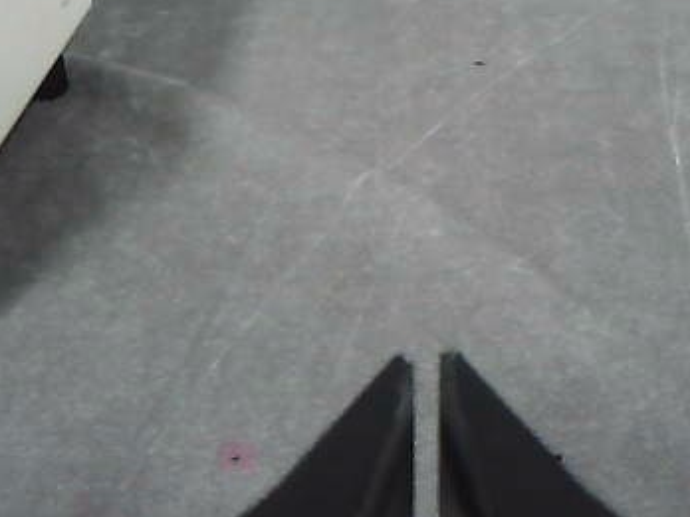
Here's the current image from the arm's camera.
Which is farther out, the spot at column 615, row 88 or the spot at column 486, row 248?
=> the spot at column 615, row 88
From the camera, how far is the spot at column 177, row 335? In m, please.
=> 0.298 m
Where along the depth axis is the spot at column 613, row 216, counting from the camera? In m, please.
=> 0.340 m
what depth is the spot at column 205, row 86 at
In m, please.
=> 0.426 m
From the spot at column 554, row 155, how far is the spot at column 486, row 248? In m, please.
=> 0.073 m
Work out how far the spot at column 554, row 155 is from the camera's viewpoint. In m, please.
=> 0.375 m
How distant is the spot at column 179, row 292 from the spot at column 615, row 88? In m, please.
=> 0.234 m
